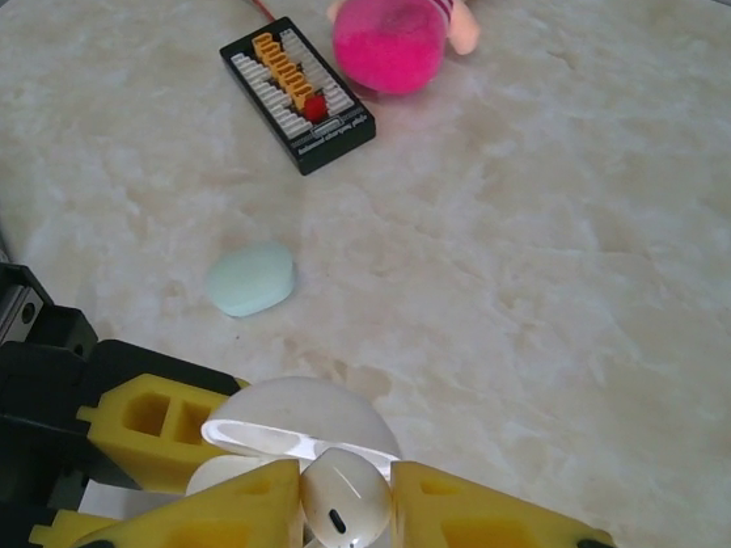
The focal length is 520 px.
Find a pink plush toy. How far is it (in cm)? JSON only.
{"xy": [397, 19], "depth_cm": 35.8}
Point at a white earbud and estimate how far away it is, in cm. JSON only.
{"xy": [345, 493], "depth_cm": 8.4}
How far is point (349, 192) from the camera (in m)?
0.38
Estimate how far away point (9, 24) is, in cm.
50.1
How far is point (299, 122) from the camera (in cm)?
39.0
